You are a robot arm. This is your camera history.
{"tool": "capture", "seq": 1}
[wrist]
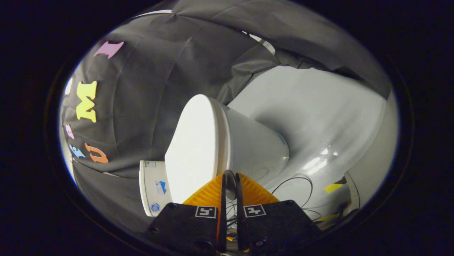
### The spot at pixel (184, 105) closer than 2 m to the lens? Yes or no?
yes

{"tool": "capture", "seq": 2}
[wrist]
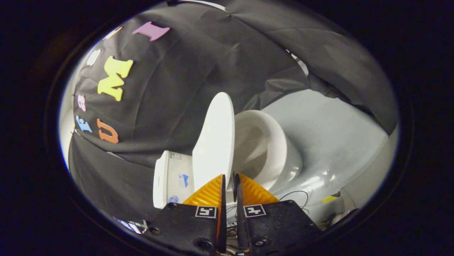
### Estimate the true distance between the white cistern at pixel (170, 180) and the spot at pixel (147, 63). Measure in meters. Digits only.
0.862

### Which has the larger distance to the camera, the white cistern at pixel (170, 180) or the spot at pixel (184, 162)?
spot at pixel (184, 162)

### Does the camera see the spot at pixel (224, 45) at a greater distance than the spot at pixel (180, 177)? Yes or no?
yes

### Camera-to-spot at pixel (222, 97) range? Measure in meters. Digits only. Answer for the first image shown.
0.989

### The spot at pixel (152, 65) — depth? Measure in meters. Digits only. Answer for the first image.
0.521

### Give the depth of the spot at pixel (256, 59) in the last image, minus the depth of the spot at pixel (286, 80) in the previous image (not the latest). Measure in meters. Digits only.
0.109

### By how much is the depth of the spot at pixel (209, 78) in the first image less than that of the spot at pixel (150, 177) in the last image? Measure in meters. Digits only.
0.276

